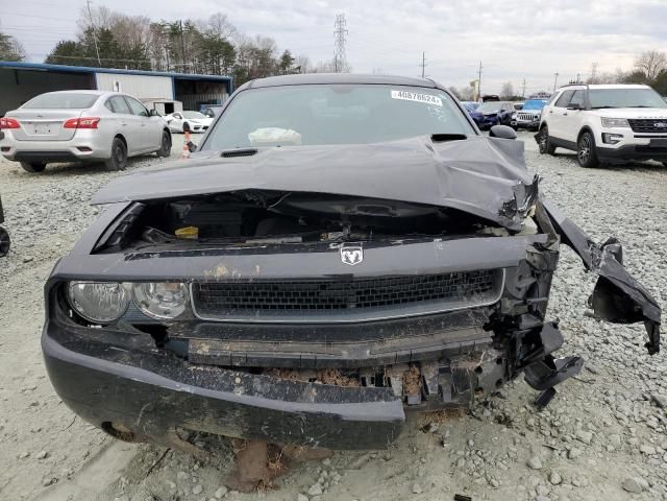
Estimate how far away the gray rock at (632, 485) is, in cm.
204.1
